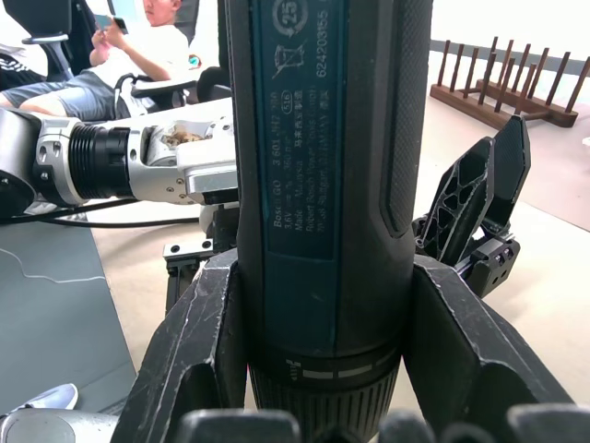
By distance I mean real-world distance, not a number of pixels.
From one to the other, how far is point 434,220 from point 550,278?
0.478 ft

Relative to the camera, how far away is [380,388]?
79 millimetres

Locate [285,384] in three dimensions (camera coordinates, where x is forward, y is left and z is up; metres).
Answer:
(0.078, 0.002, -0.036)

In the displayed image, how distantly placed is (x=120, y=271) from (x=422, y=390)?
29.6cm

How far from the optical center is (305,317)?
70 mm

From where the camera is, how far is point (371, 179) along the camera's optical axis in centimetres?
6.2

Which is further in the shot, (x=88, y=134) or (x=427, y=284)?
(x=88, y=134)

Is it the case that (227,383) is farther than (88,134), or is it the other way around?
(88,134)

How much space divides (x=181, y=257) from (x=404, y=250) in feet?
0.56

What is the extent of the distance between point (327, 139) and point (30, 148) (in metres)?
0.27

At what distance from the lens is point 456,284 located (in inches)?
2.82

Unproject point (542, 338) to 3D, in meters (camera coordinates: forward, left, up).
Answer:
(0.238, -0.165, -0.080)

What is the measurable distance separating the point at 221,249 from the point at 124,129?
0.13 metres

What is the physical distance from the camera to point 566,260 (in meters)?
0.29

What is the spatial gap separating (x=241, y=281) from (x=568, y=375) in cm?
24.0

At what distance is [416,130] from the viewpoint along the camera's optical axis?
2.51 inches

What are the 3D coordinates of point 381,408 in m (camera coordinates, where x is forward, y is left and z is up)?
(0.084, -0.020, -0.045)

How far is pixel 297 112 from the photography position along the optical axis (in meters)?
0.06

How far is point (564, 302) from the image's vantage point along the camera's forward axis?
10.24 inches

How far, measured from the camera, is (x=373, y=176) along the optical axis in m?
0.06
